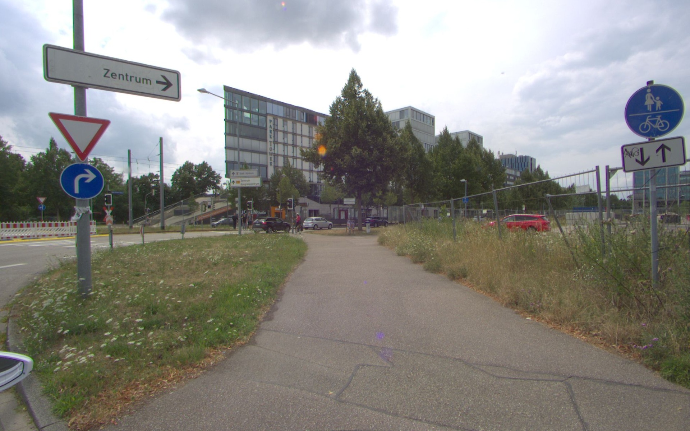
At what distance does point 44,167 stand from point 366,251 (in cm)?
5469

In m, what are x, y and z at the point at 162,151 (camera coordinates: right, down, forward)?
(-17.58, -6.51, 33.97)

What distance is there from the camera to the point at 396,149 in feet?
97.8

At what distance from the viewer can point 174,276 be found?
7969 millimetres

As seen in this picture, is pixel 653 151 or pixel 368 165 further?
pixel 368 165

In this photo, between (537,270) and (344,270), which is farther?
(344,270)

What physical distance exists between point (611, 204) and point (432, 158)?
46.9m

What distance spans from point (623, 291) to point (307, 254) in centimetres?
1148

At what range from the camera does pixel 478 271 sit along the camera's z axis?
7143 mm

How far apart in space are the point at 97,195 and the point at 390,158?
26.0m

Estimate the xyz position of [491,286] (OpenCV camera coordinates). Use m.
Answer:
(2.59, 1.10, 6.26)

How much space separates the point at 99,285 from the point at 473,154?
4734 centimetres

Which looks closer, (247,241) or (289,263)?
(289,263)

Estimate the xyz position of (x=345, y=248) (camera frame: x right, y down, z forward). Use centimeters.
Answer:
(2, 117, 1648)

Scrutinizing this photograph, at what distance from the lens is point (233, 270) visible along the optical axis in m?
8.96

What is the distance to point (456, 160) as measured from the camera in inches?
1878

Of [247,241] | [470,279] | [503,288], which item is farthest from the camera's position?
[247,241]

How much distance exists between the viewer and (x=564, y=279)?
18.6 feet

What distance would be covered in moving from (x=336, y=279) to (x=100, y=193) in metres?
4.93

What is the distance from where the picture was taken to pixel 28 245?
17217 mm

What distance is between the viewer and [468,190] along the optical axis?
46.3 meters

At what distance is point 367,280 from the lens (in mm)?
7982

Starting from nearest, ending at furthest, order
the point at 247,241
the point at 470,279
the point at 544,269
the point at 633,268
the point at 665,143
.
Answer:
the point at 665,143 < the point at 633,268 < the point at 544,269 < the point at 470,279 < the point at 247,241
